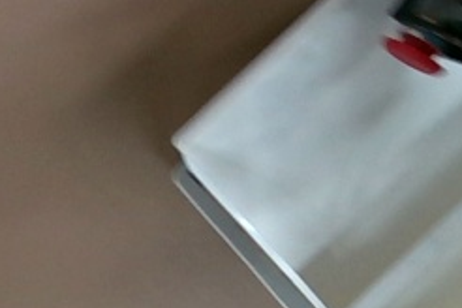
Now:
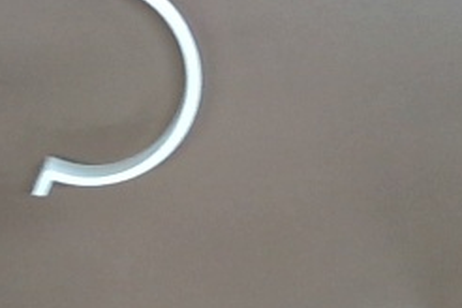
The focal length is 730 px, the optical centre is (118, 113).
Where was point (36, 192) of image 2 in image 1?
out of view
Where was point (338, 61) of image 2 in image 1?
out of view
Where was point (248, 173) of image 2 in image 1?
out of view
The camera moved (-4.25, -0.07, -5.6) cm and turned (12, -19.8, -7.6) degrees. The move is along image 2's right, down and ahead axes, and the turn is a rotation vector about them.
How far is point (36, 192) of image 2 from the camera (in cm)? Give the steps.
Match in image 1: out of view, so can't triangulate
Depth ≈ 56.2 cm
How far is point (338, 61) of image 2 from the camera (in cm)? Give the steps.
Match in image 1: out of view, so can't triangulate
Depth ≈ 54.3 cm
